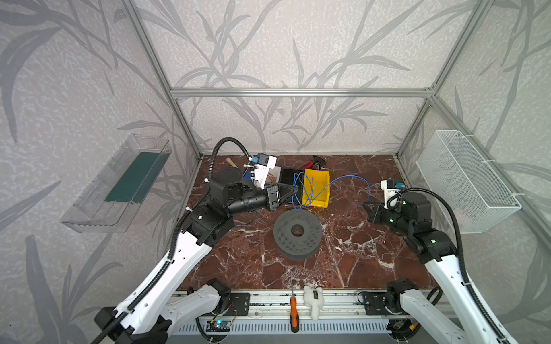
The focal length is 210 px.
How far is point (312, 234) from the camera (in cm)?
85.3
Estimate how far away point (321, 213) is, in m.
0.99
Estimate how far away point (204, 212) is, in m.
0.47
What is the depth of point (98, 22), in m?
0.63
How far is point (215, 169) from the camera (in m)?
1.17
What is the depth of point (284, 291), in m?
0.78
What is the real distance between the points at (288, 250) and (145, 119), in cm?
76.4
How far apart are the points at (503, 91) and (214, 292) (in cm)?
110.3
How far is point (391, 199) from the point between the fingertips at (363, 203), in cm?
12.7
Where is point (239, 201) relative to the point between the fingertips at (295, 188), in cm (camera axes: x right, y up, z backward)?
-13.7, -2.4, 8.6
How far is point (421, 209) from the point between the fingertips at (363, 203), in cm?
23.2
